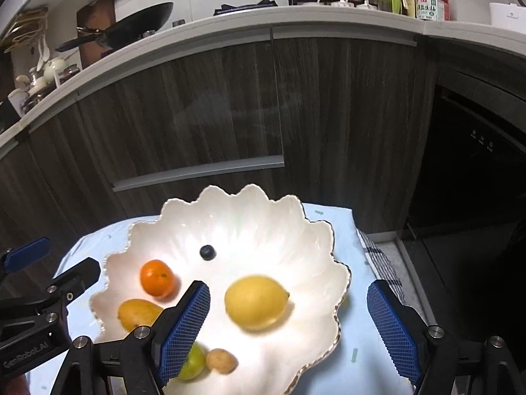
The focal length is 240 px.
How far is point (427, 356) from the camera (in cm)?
6.1
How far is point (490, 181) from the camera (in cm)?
33.4
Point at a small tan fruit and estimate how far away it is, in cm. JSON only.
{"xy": [221, 361], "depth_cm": 18.8}
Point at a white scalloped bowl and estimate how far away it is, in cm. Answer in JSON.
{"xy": [246, 207], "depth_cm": 31.5}
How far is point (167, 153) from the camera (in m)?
0.589
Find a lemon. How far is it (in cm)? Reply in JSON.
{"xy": [256, 302], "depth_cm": 20.4}
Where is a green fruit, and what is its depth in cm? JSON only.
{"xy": [192, 364], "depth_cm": 17.5}
